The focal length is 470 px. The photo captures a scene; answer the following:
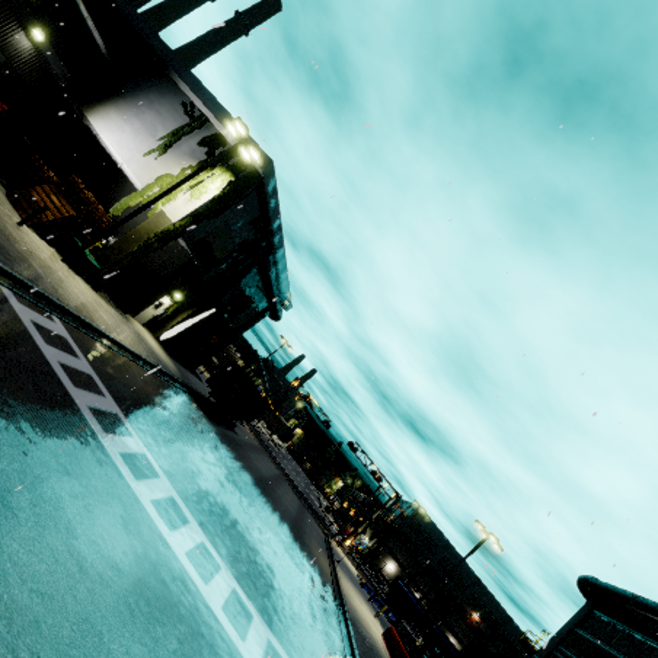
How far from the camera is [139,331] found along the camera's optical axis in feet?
86.4

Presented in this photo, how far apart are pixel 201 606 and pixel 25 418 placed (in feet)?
16.3

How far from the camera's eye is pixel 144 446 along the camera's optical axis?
42.8ft

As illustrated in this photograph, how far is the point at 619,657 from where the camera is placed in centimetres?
2900

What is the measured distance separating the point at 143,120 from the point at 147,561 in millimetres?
23309

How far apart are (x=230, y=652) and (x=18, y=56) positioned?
25.6 m

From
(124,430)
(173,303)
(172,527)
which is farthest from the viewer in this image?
(173,303)

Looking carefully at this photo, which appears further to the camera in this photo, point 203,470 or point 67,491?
point 203,470

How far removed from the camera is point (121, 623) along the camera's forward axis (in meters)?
6.34

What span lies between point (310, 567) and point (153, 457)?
1608cm

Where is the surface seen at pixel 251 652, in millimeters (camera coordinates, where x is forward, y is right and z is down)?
(9774, -1695, 6866)

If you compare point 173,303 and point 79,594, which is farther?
point 173,303

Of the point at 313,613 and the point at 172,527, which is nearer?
the point at 172,527

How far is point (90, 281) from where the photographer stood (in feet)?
70.6

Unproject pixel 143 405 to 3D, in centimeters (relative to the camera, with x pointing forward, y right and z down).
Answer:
(1624, -667, 271)

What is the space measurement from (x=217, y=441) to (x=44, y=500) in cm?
2014

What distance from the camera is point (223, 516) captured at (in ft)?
51.5

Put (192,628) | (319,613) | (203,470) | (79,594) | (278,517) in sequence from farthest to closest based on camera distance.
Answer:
(278,517) > (319,613) > (203,470) > (192,628) > (79,594)

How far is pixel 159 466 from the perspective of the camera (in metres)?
13.0

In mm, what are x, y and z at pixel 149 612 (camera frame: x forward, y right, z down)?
(7196, -2868, 4464)

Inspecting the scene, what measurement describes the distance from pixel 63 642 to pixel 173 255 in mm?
23200

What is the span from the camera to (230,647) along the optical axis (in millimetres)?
9052

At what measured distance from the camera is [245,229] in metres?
28.6
